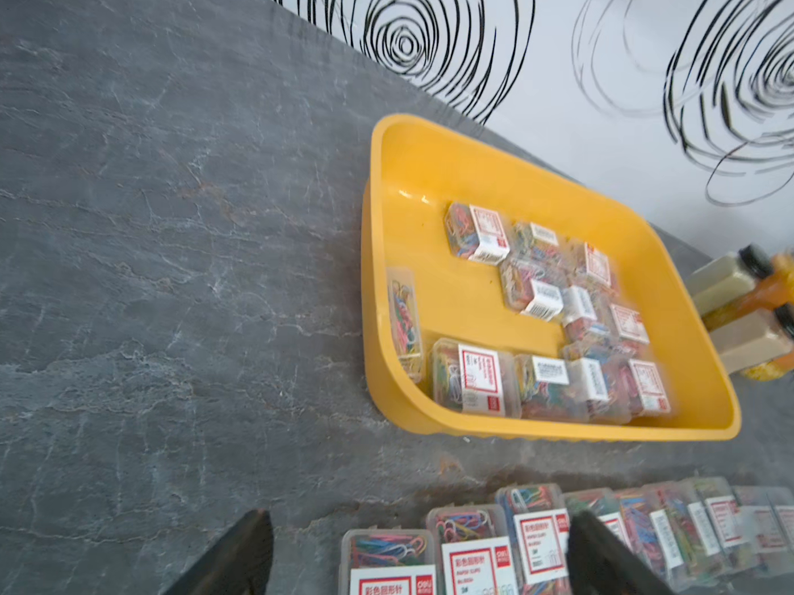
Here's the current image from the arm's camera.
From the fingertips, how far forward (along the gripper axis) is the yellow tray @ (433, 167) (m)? 0.308
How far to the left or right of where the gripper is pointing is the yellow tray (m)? 0.012 to the right
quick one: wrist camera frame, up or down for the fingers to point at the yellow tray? up
